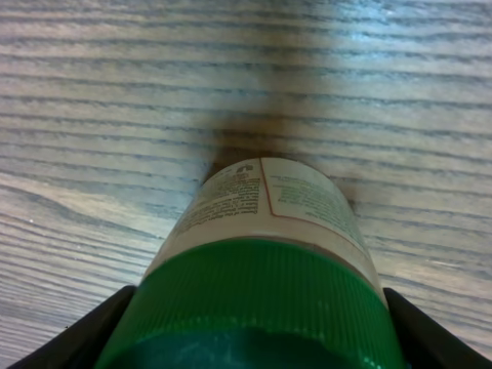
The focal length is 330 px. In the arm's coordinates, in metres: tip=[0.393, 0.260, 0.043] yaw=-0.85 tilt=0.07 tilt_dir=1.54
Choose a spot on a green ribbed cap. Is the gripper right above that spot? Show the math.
Green ribbed cap: pixel (255, 297)
Going straight down, the gripper lands at: (268, 224)
Error right in the image ≈ 0.001 m
Error up in the image ≈ 0.026 m, ignoring height (the point only appears below the landing spot because of the viewpoint)
Image right, in the arm's axes = (cos(yaw), sin(yaw)) = (cos(-0.85), sin(-0.85)) = (0.660, -0.751)
Image up, in the arm's axes = (-sin(yaw), cos(yaw)) = (0.751, 0.660)
Move = error right * image right + error up * image up = 0.001 * (0.660, -0.751) + 0.026 * (0.751, 0.660) = (0.020, 0.016) m
Target = tip + move = (0.393, 0.260) + (0.020, 0.016) = (0.413, 0.276) m
Length of the move = sqrt(0.020^2 + 0.016^2) = 0.026 m
Lined up (within 0.02 m)? 0.026 >= 0.02, so no
